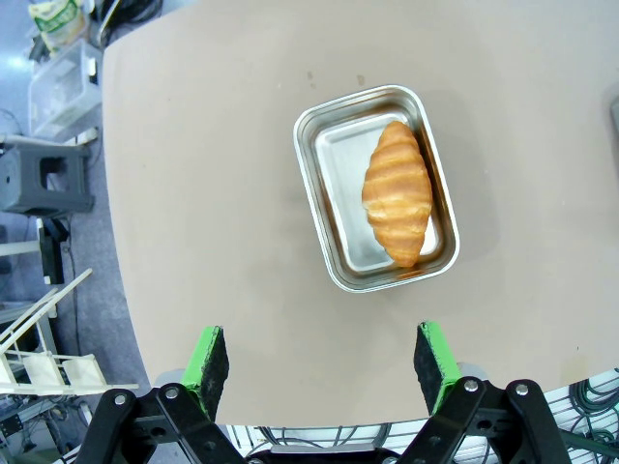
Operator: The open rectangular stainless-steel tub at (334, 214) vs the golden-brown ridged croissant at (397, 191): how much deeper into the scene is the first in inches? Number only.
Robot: 2.0
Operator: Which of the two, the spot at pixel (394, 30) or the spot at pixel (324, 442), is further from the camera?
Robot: spot at pixel (324, 442)
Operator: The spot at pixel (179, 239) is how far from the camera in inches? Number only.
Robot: 17.0
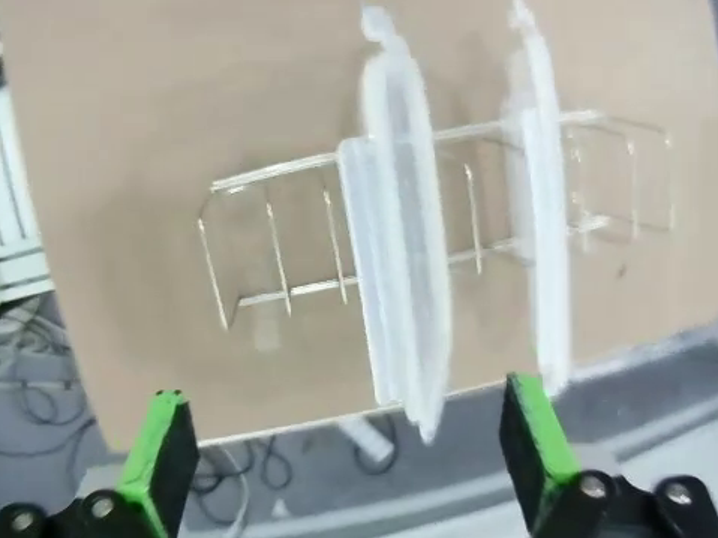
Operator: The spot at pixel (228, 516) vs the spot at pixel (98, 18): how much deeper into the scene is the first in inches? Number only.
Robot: 43.5
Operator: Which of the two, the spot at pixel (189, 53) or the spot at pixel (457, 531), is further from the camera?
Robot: spot at pixel (457, 531)
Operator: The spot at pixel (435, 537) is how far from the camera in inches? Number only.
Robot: 59.5
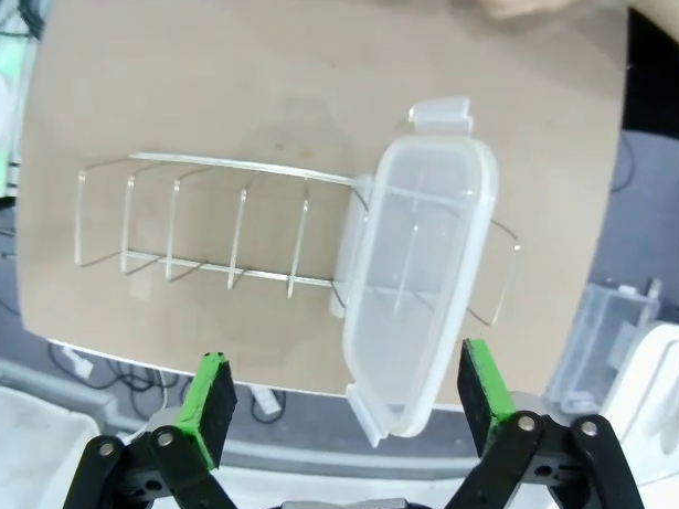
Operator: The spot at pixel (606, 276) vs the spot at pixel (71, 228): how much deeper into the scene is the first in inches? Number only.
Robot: 42.5
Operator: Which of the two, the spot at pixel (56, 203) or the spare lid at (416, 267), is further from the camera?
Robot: spot at pixel (56, 203)
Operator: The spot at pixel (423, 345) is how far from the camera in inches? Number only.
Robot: 8.7
